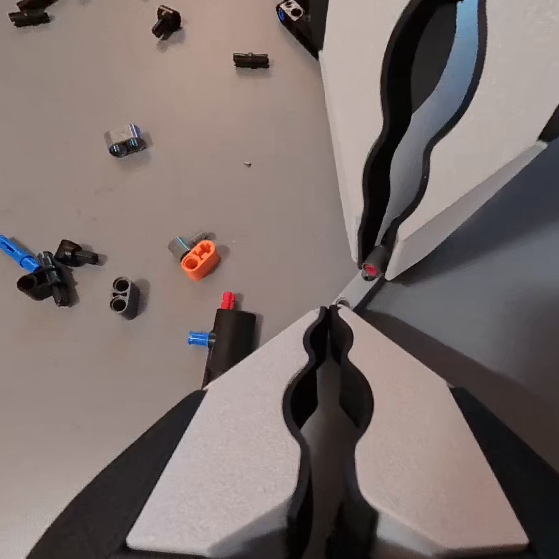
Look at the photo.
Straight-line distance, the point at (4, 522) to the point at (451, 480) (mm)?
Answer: Approx. 153 millimeters
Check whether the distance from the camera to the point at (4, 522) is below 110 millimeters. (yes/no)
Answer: No
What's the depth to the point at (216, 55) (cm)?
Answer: Approx. 22.8 centimeters
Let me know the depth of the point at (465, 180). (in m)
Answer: Approx. 0.111 meters
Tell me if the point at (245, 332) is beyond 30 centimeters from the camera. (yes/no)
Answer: No
